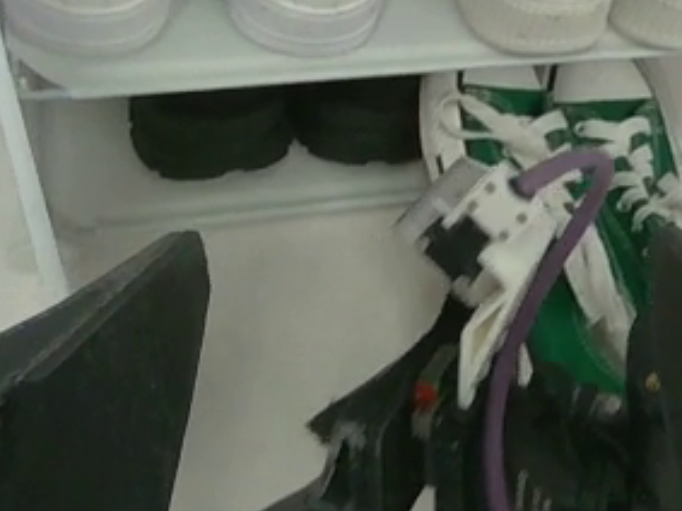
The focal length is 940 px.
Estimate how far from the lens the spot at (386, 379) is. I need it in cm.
roughly 33.8 cm
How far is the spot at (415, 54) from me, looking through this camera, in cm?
roughly 45.1 cm
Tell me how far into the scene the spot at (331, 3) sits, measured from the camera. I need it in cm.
roughly 40.6 cm
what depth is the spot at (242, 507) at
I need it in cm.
roughly 51.5 cm
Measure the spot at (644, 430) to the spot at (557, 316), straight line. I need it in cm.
roughly 19.9 cm
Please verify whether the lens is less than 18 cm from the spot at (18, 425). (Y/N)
Y
